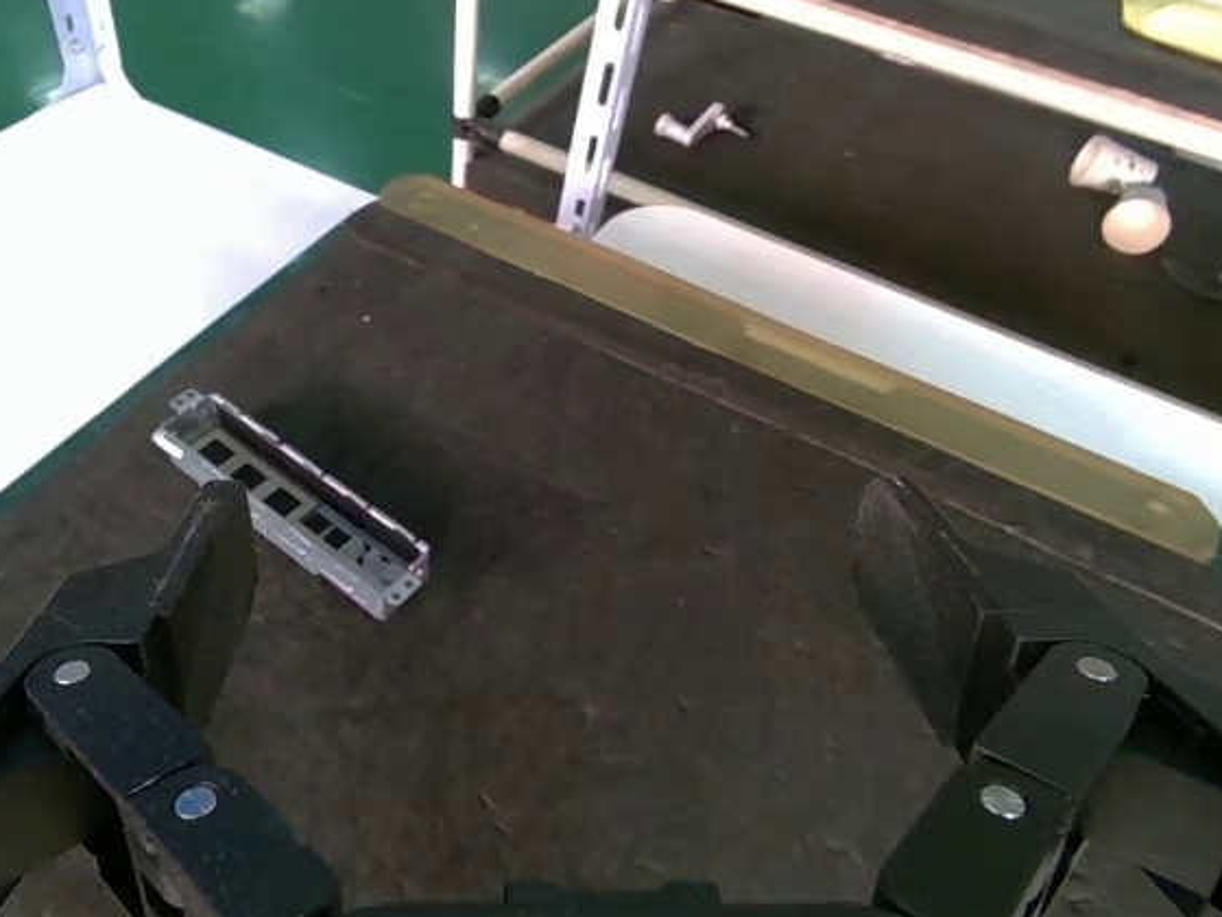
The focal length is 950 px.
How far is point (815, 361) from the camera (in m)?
0.476
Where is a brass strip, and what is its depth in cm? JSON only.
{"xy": [793, 363], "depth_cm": 47.4}
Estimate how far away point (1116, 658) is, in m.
0.107
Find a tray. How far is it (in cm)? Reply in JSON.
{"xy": [302, 518], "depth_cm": 38.2}
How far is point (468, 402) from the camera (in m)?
0.438
